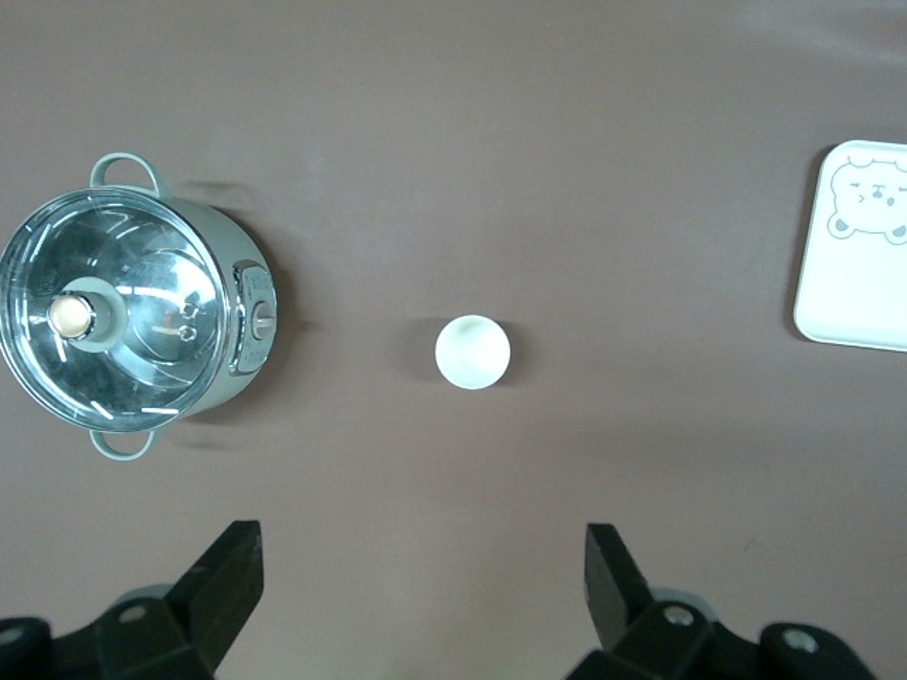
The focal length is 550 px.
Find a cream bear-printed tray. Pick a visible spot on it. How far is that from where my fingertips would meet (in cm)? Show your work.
Where the fingertips would meet: at (423, 553), depth ≈ 16.4 cm
Cream bear-printed tray: at (852, 293), depth ≈ 61.0 cm
Forward = object depth − fingertip depth = 61.0 − 16.4 = 44.6 cm
Right of the fingertips ≈ 45.2 cm
Down from the fingertips ≈ -12.1 cm
Straight-line distance = √(forward² + right² + down²) = √(44.6² + 45.2² + (-12.1)²) = 64.6 cm
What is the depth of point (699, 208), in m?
0.616
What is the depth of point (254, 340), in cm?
57.3
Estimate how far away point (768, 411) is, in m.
0.636
